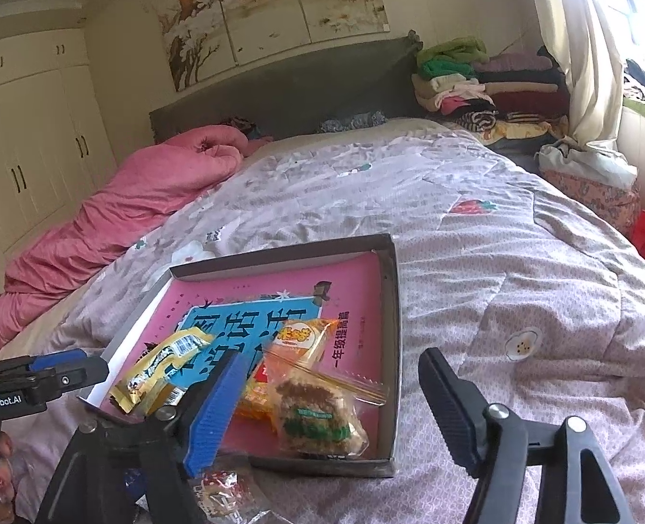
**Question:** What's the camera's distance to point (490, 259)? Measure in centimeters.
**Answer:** 25.1 cm

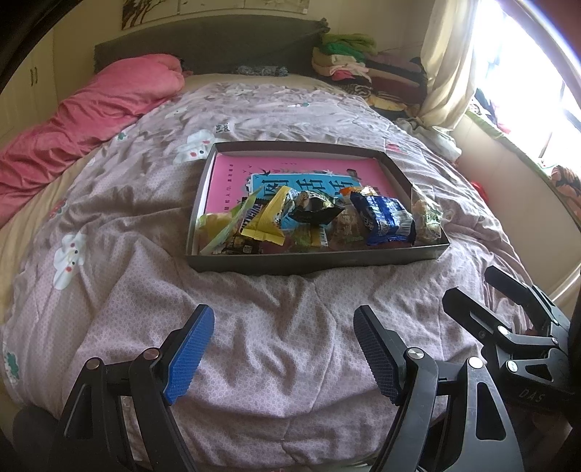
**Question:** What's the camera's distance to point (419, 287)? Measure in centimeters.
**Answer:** 22.9 cm

